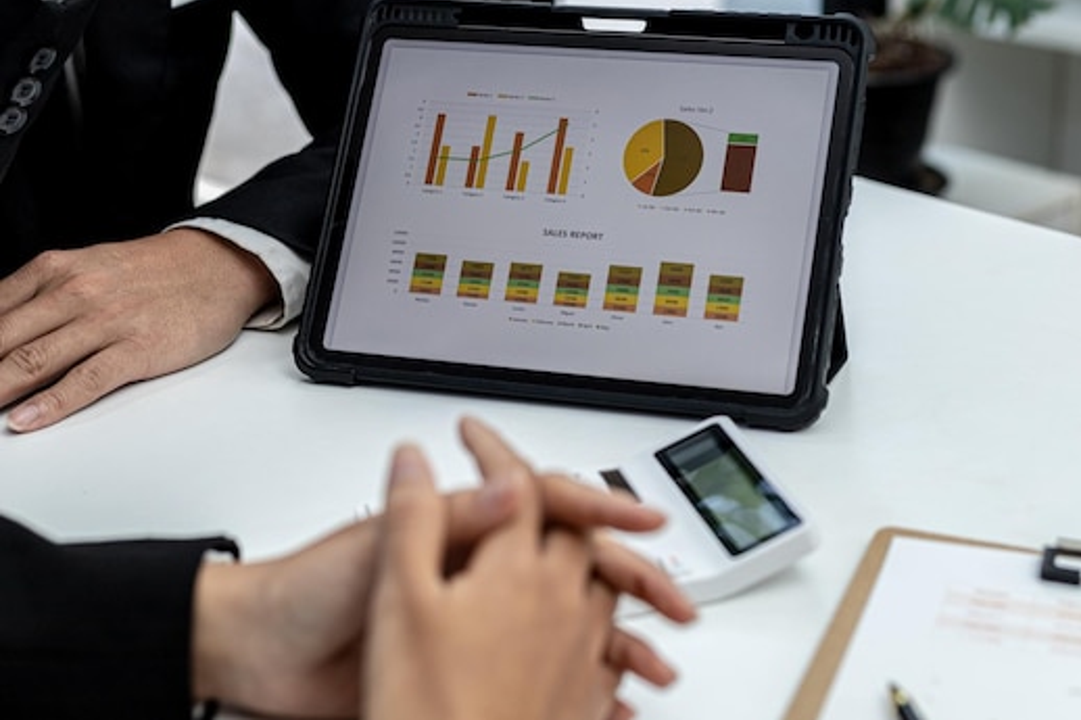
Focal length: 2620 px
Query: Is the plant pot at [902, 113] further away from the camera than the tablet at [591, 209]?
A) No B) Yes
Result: B) Yes
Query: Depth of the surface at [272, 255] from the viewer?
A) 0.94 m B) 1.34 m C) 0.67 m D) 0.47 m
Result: B) 1.34 m
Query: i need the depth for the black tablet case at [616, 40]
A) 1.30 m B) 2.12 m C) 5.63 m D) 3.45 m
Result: A) 1.30 m
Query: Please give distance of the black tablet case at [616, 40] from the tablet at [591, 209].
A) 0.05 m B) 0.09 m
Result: B) 0.09 m
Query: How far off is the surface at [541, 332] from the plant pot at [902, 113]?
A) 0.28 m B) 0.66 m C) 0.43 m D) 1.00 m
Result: D) 1.00 m
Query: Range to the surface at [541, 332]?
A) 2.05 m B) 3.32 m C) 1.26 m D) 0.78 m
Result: C) 1.26 m
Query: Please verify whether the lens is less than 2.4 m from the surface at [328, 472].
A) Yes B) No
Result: A) Yes
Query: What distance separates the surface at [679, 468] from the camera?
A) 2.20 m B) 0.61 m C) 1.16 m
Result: C) 1.16 m
